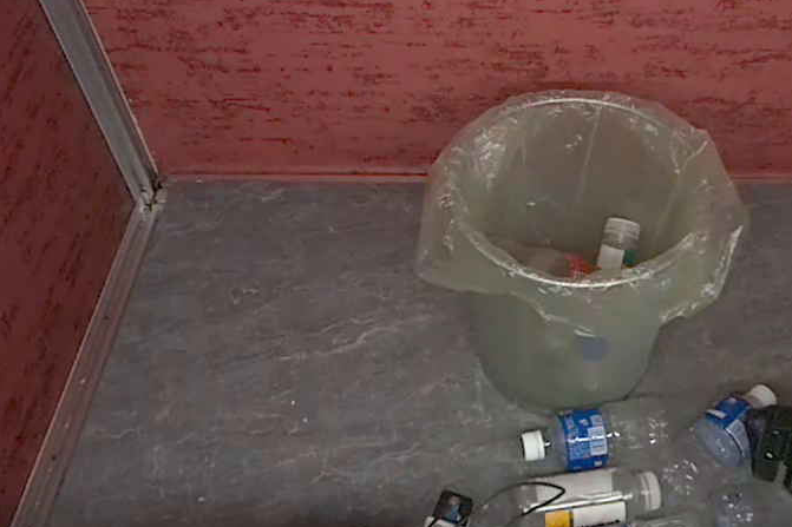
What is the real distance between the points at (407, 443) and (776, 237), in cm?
57.5
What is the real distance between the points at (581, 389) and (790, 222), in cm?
43.9
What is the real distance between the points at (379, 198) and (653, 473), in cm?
56.1
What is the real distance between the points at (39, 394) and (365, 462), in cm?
41.3
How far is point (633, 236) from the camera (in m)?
1.000
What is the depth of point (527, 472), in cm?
95.8
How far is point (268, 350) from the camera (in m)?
1.062
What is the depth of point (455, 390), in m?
1.024
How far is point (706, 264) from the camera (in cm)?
81.7
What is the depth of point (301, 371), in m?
1.045
